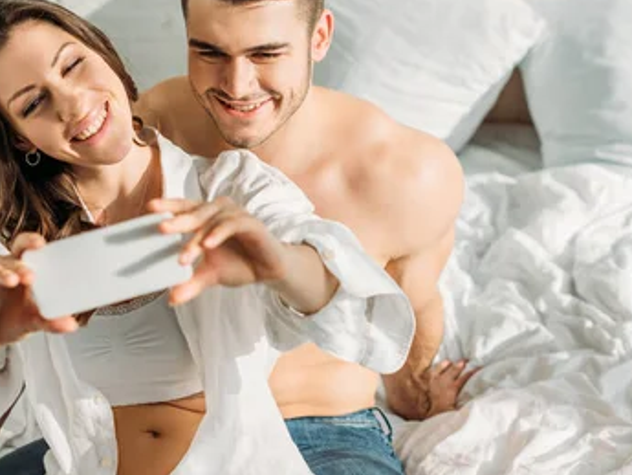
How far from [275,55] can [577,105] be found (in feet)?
3.72

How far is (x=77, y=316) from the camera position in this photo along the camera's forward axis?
4.26ft

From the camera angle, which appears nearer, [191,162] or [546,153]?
[191,162]

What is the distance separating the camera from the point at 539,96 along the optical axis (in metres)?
2.45

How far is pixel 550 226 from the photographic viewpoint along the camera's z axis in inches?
80.5

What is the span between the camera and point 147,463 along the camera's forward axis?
1292mm

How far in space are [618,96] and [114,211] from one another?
4.31 feet

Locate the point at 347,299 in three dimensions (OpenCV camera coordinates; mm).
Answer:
(29, 59, 1119)

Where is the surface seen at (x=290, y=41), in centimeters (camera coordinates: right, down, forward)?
(-3, -23, 140)

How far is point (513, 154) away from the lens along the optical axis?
2.49 meters

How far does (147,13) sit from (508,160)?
0.98 metres

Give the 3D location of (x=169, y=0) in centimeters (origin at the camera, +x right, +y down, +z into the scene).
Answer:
(-36, -57, 284)

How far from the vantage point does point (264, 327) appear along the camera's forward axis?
47.4 inches

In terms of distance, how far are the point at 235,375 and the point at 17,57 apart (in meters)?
0.41

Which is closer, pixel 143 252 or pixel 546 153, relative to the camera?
pixel 143 252

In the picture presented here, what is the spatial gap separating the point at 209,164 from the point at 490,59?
3.89 ft

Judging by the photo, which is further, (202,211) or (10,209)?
(10,209)

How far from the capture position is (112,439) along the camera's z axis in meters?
1.25

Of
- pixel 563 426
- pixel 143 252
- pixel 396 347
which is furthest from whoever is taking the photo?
pixel 563 426

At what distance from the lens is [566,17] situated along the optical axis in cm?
249

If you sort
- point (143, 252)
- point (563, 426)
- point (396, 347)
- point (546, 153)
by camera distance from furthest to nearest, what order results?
1. point (546, 153)
2. point (563, 426)
3. point (396, 347)
4. point (143, 252)

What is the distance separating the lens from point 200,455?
4.02 feet

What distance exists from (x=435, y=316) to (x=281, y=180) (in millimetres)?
474
